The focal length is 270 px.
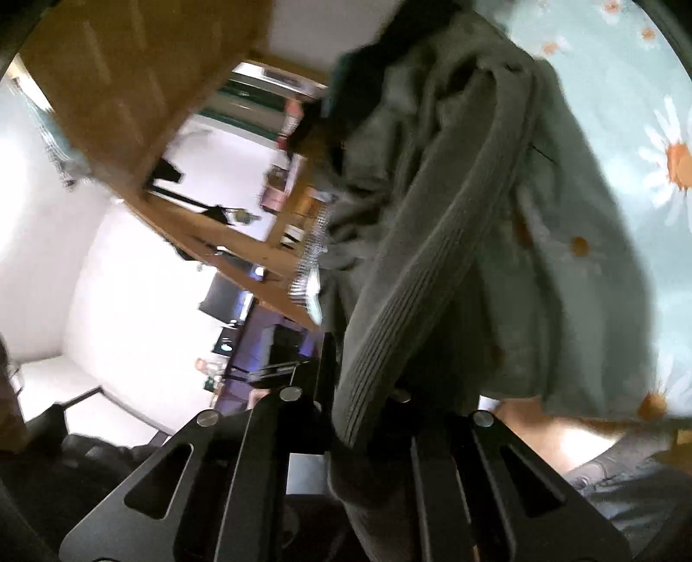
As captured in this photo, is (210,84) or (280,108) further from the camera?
(280,108)

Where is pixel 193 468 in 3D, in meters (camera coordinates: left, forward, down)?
(0.041, 0.049, 0.050)

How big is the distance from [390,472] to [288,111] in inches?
86.69

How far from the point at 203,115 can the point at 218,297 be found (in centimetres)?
196.1

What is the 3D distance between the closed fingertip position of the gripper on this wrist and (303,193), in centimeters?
119.4

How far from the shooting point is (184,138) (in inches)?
85.38

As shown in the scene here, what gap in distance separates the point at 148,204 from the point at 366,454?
1259 mm

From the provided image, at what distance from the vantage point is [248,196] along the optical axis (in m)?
2.35

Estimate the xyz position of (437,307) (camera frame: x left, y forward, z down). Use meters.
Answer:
(-0.028, 0.078, 0.008)

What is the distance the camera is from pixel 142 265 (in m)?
2.19

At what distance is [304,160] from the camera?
1281mm

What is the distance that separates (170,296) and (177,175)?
66.82 inches

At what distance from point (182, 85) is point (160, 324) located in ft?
7.49

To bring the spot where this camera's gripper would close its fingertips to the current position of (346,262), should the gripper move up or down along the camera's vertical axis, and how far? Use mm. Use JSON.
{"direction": "up", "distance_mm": 69}

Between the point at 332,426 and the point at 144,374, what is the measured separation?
3.14 metres

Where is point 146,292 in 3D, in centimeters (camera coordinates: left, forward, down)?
(207.5, 219.7, 11.8)

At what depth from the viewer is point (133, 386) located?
6.763ft

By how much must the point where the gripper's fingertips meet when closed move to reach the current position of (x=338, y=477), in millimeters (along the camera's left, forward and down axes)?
(4, -53, 34)

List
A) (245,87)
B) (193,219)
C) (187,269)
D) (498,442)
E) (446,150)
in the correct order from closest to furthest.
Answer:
(498,442), (446,150), (193,219), (245,87), (187,269)

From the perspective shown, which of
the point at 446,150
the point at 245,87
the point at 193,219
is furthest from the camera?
the point at 245,87

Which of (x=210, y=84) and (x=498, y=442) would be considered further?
(x=210, y=84)

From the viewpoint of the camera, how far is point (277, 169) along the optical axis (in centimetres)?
203.2

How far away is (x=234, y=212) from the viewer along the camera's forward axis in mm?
1183

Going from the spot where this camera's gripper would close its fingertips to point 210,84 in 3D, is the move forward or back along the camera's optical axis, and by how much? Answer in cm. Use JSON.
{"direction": "forward", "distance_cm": 88.1}

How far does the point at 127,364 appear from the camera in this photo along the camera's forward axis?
205.9 centimetres

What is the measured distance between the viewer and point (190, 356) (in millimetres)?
2347
